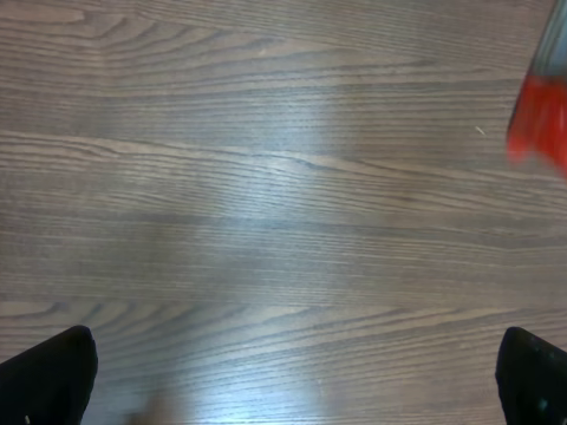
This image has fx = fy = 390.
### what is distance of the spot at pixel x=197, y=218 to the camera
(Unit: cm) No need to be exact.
It's roughly 39 cm from the lens.

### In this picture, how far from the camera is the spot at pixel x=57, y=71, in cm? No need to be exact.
The depth is 37 cm.

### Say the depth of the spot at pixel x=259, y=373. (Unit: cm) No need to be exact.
The spot at pixel x=259, y=373 sits about 40 cm away.

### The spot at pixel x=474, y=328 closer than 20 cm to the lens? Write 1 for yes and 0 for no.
0

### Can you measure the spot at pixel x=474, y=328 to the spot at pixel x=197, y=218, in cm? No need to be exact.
Best guess: 34 cm.

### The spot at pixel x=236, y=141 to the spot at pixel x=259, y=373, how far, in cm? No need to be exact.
About 25 cm.

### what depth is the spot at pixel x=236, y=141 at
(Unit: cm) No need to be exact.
About 40 cm from the camera.

